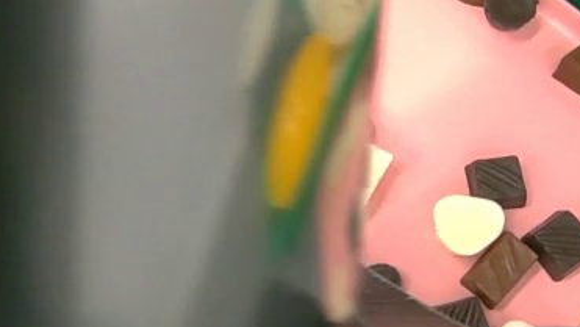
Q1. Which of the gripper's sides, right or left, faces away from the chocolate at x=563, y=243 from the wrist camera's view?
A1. Left

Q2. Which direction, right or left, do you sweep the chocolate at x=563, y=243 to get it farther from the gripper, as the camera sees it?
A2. Right

